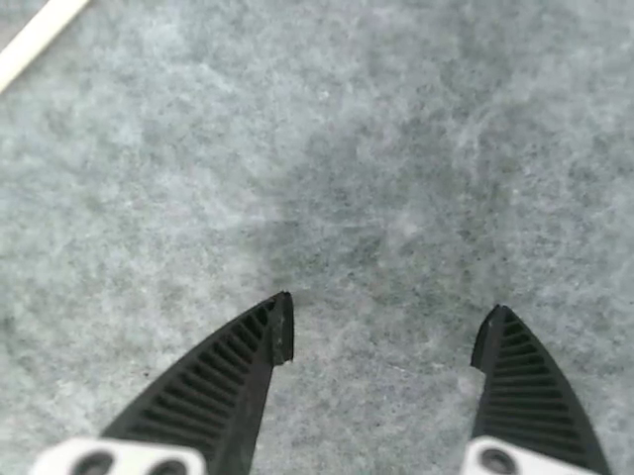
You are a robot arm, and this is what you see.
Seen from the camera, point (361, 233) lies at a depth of 12cm.
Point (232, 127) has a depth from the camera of 12cm.
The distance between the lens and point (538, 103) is 12cm.
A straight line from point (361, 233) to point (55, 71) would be 9cm long.
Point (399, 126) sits 12cm from the camera.
